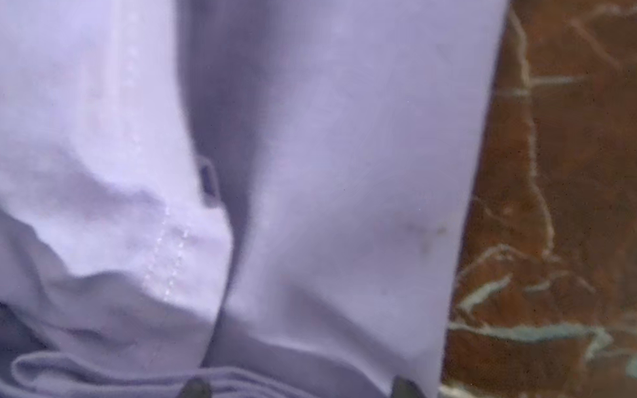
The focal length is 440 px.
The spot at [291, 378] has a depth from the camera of 11.2 centimeters.
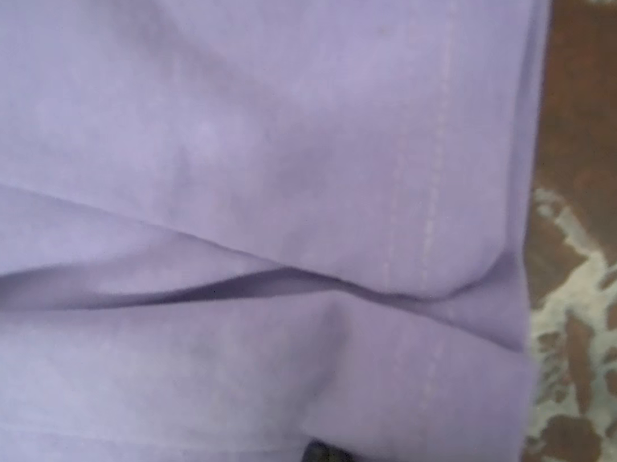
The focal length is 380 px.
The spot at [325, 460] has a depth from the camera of 8.3 centimeters.
